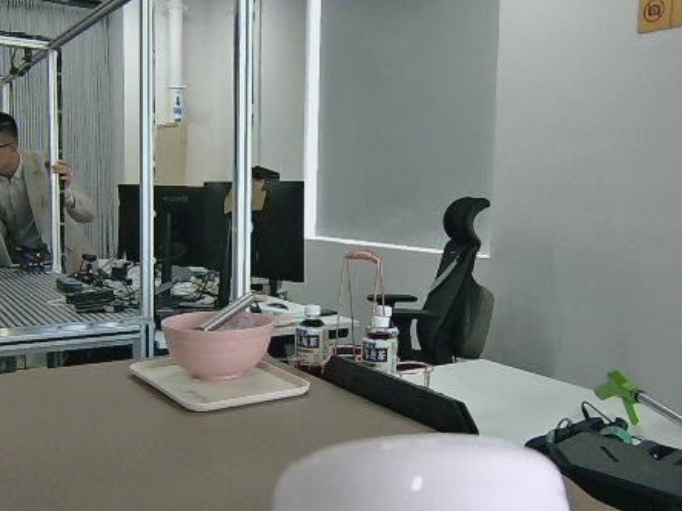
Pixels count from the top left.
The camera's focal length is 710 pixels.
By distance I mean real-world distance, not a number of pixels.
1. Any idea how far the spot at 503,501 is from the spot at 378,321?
3.7 feet.
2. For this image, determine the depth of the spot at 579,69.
9.9 feet.
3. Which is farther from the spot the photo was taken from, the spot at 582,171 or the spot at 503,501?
The spot at 582,171.
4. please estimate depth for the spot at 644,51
9.1 feet.
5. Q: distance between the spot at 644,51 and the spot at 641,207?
2.0 feet.
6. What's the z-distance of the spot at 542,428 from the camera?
4.3 feet.
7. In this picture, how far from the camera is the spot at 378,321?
4.1 feet.
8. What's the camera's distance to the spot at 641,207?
9.2 feet.
